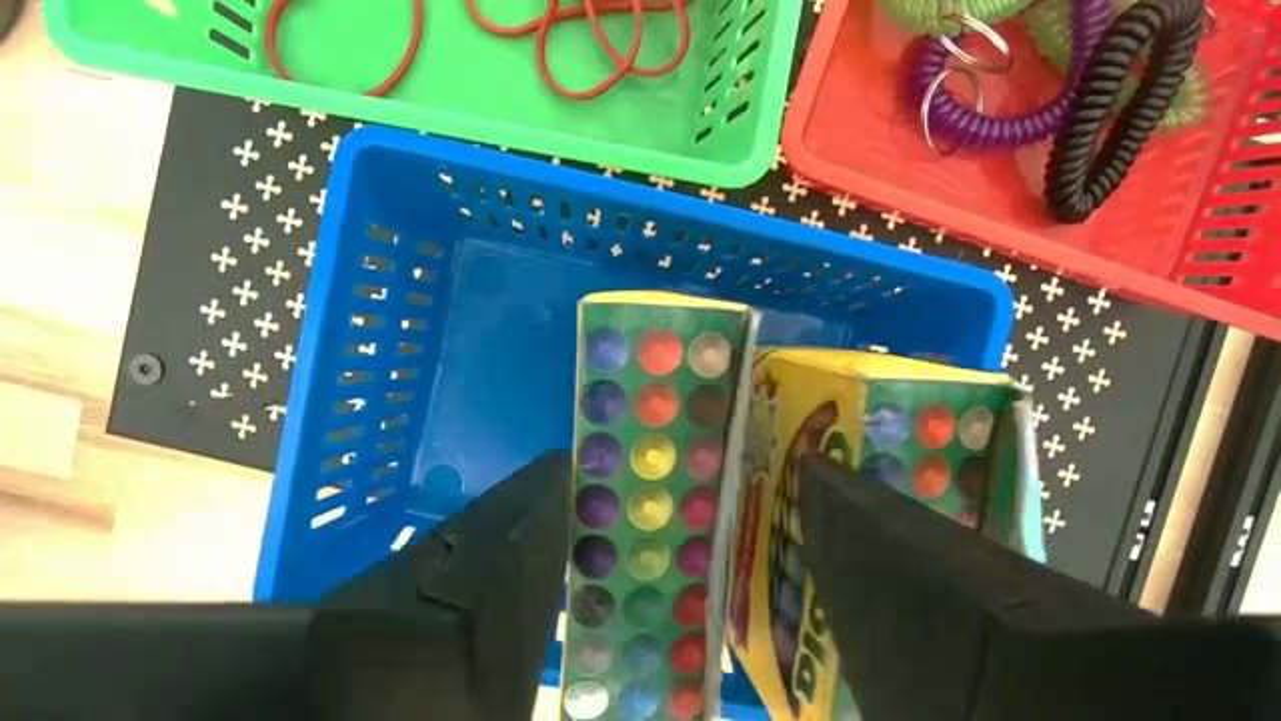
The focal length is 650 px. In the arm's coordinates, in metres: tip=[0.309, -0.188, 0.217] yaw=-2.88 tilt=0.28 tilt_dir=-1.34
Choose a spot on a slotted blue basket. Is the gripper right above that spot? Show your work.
Slotted blue basket: at (401, 343)
Where the gripper would land: (698, 474)
Offset right in the image ≈ -0.073 m
Offset up in the image ≈ 0.018 m
Image right, in the arm's axes = (cos(yaw), sin(yaw)) = (cos(-2.88), sin(-2.88)) = (-0.966, -0.259)
Image up, in the arm's axes = (-sin(yaw), cos(yaw)) = (0.259, -0.966)
Move = offset right × image right + offset up × image up = -0.073 × (-0.966, -0.259) + 0.018 × (0.259, -0.966) = (0.075, 0.002) m
New position = tip + move = (0.309, -0.188) + (0.075, 0.002) = (0.384, -0.186) m
Distance to move = √(0.075² + 0.002²) = 0.075 m
Lined up (within 0.02 m)? 0.075 ≥ 0.02, so no
